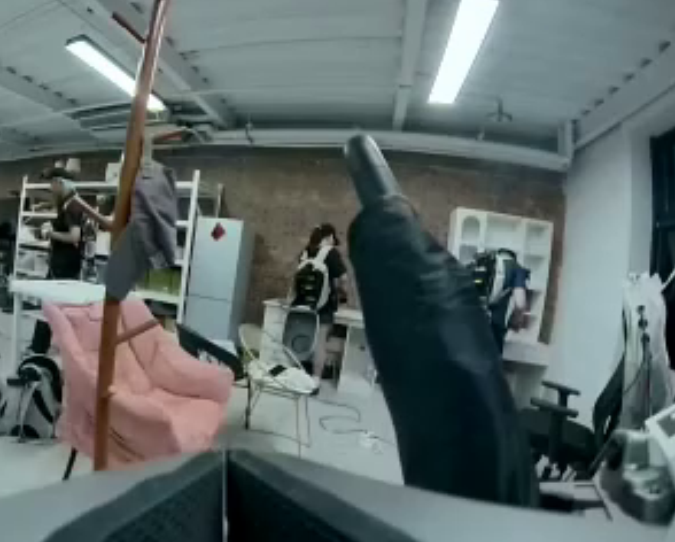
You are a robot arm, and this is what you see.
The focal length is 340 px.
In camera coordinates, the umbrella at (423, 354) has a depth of 0.19 metres.
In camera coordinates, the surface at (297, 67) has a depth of 2.76 metres.
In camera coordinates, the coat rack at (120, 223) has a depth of 0.51 metres.
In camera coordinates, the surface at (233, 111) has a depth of 3.61 metres.
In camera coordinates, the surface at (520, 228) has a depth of 3.43 metres.
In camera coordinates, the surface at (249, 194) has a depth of 3.79 metres.
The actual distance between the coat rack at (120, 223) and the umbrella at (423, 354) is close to 0.53 metres.
